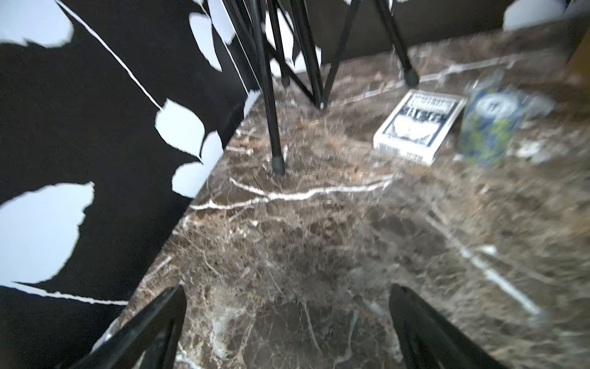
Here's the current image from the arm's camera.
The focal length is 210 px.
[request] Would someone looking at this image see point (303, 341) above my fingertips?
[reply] no
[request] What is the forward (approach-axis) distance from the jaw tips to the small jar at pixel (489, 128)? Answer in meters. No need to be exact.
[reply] 0.12 meters
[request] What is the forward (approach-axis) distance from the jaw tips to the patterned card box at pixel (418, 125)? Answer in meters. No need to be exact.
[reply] 0.18 meters
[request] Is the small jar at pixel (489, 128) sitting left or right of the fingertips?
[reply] right
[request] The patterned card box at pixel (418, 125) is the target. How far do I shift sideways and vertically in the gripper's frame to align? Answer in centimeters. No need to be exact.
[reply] 15 centimeters to the right, 3 centimeters up
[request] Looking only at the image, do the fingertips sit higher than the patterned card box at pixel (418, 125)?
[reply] no
